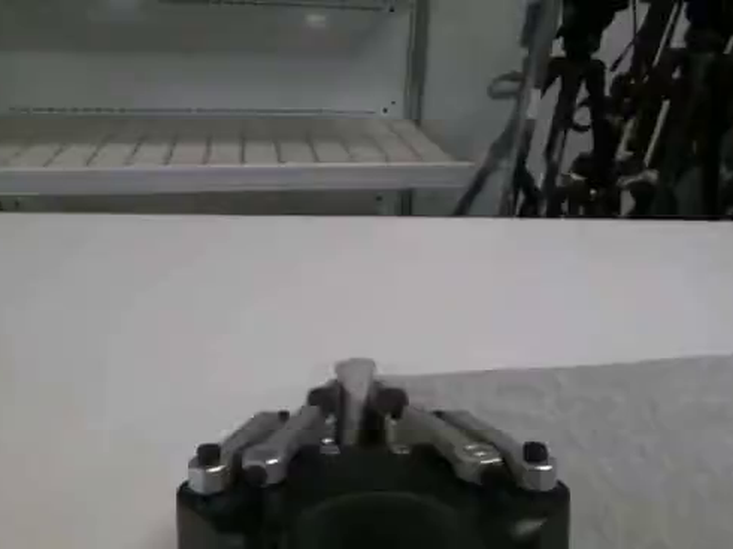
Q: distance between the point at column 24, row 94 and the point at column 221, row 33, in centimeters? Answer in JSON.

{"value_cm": 41.9}

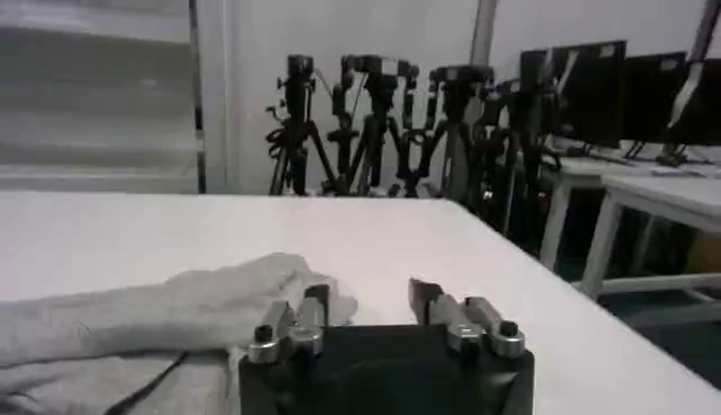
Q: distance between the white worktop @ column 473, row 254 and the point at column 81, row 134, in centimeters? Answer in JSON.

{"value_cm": 134.6}

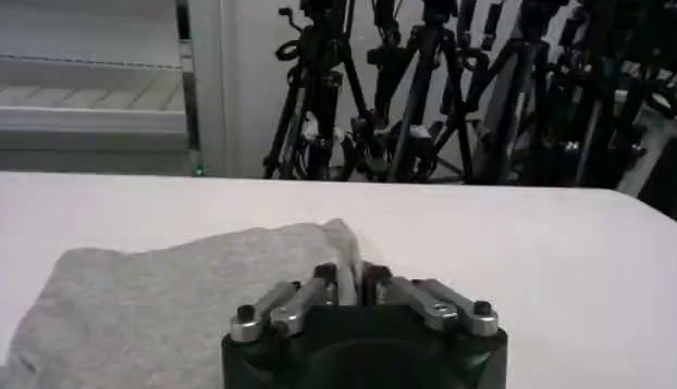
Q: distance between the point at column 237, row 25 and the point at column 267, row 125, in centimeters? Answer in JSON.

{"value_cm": 32.0}

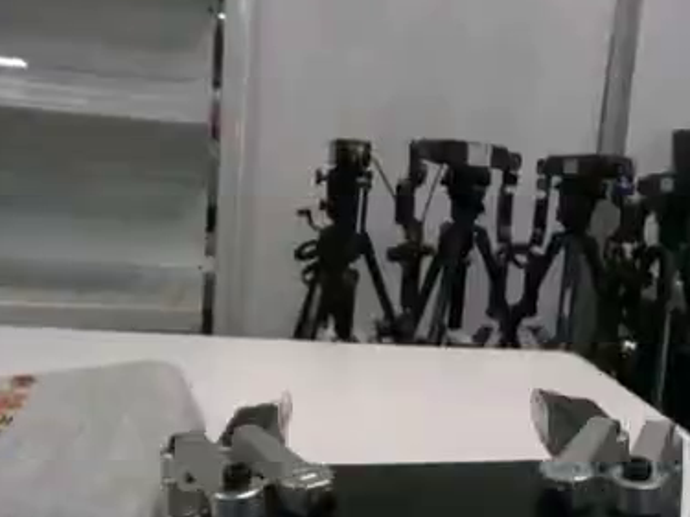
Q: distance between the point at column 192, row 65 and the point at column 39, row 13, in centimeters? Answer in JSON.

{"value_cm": 33.6}

